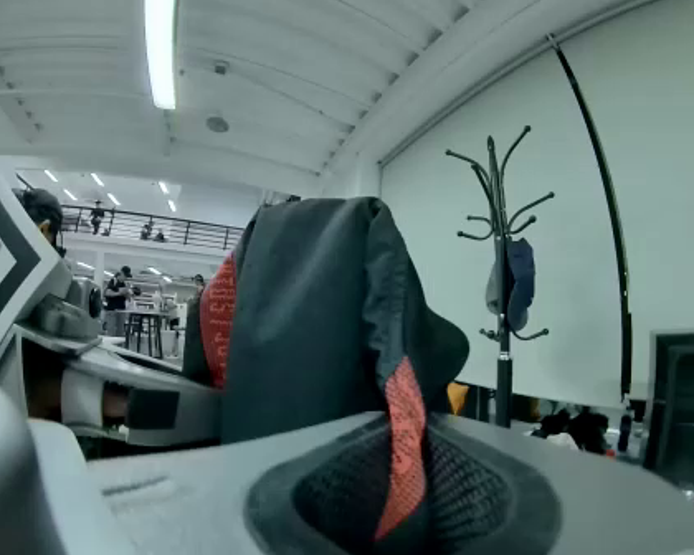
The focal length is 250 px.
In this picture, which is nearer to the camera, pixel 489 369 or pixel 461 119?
pixel 489 369

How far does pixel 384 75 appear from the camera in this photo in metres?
1.691

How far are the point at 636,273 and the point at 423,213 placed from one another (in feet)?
4.353

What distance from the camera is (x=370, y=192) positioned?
225.9 cm

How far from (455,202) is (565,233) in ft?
2.394

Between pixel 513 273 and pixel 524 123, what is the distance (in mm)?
1014

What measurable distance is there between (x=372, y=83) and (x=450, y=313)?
75.47 inches

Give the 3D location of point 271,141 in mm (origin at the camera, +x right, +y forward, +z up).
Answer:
(-867, 2614, 1471)

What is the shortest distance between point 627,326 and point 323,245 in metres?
1.046

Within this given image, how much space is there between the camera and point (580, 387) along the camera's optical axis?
0.629 meters

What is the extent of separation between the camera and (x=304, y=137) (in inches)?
100.21

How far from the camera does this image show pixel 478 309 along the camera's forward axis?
1.153 m

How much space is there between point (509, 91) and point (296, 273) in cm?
172.5

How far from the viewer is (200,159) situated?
2701 millimetres

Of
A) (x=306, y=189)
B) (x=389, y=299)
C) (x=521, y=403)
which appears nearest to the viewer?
(x=389, y=299)

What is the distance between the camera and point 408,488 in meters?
0.078

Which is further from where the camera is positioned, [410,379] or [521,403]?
[521,403]

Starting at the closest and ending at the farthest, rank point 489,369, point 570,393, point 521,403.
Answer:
point 570,393
point 489,369
point 521,403

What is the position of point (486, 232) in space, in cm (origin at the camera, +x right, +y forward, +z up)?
(72.2, 116.5, 25.0)

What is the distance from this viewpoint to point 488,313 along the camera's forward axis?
109.3cm

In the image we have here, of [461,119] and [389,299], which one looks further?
[461,119]

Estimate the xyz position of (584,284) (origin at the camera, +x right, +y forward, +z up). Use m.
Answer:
(0.894, 0.683, -0.020)

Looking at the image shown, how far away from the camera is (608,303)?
58.5 cm
